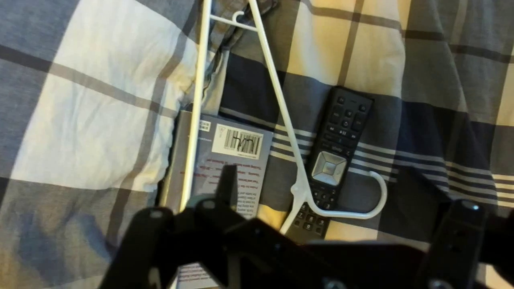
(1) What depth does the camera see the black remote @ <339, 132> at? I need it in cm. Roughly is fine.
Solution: 33 centimetres
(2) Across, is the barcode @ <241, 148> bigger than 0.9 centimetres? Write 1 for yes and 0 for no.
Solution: 1
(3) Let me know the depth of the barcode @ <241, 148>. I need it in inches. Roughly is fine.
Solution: 12 inches
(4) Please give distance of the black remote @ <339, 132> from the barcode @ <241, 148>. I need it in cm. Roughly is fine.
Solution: 11 centimetres
